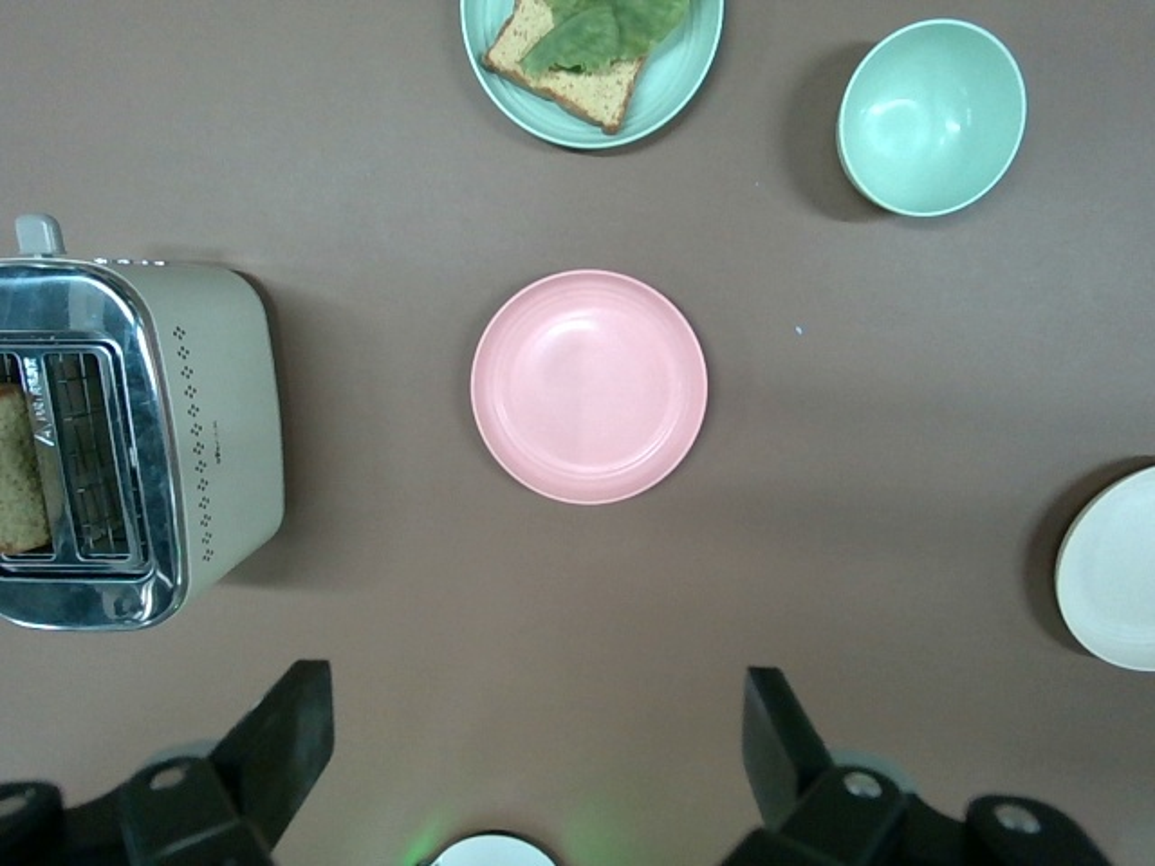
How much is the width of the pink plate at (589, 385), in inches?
Around 8.0 inches

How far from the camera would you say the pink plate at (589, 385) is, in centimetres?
Around 60.9 centimetres

